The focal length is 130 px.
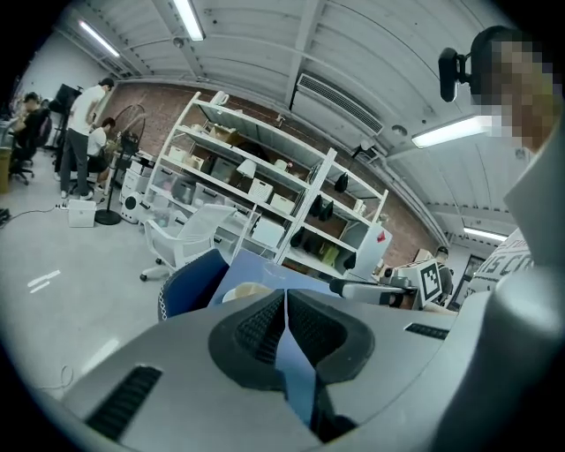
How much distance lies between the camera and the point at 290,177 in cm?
142.6

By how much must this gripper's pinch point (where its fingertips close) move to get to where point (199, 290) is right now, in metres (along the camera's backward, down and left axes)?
(-0.215, 0.136, 0.245)

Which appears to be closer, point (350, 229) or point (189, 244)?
point (189, 244)

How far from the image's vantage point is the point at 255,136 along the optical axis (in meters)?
1.712

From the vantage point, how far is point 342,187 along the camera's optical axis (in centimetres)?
145.0

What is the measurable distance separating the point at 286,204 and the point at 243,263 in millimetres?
991

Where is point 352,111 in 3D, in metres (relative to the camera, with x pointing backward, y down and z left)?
(-1.265, -1.409, -0.876)

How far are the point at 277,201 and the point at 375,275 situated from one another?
2558mm

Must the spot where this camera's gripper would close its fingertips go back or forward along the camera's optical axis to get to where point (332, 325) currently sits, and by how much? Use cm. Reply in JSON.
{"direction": "back", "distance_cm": 4.7}

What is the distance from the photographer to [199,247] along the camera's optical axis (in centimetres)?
98.1

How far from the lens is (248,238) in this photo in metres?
1.400

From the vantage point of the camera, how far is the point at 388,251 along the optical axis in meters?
2.445

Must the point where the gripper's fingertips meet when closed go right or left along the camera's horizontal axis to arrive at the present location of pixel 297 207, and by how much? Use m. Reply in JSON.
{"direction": "right", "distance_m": 0.178}

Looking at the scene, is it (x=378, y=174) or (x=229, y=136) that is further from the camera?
(x=378, y=174)

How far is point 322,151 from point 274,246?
1745mm

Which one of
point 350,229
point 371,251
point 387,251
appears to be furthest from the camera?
point 387,251

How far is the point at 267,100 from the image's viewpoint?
1.656m

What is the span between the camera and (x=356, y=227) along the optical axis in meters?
1.924

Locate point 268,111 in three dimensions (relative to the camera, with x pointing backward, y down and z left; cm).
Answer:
(-183.6, -187.4, 23.0)

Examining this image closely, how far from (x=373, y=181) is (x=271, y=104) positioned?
2.241 m

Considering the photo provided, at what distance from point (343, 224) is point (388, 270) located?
7.099 feet

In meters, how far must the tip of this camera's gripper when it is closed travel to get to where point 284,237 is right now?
1.452

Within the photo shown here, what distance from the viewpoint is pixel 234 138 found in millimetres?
1415

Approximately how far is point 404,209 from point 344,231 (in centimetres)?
171.6

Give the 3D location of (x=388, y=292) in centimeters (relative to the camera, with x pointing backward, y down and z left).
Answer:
(-15.5, 10.3, -15.8)

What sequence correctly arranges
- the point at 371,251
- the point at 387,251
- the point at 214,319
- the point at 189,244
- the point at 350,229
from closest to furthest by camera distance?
the point at 214,319, the point at 189,244, the point at 371,251, the point at 350,229, the point at 387,251
